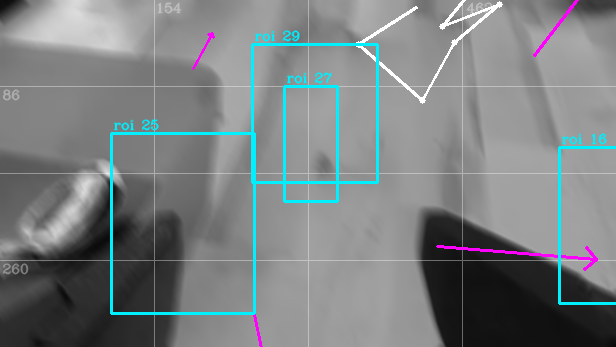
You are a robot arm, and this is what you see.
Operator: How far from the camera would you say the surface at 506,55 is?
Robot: It's 404 mm away.
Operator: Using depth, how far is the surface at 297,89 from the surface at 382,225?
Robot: It comes to 124 mm.
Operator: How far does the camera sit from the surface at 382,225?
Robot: Around 270 mm.
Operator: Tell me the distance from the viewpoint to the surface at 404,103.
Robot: The camera is 350 mm from the surface at 404,103.
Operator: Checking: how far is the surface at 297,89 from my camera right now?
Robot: 356 mm.
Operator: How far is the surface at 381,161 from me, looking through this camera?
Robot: Its depth is about 306 mm.
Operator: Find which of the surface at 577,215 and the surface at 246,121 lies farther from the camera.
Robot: It's the surface at 246,121.
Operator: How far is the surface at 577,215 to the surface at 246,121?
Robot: Best guess: 180 mm.
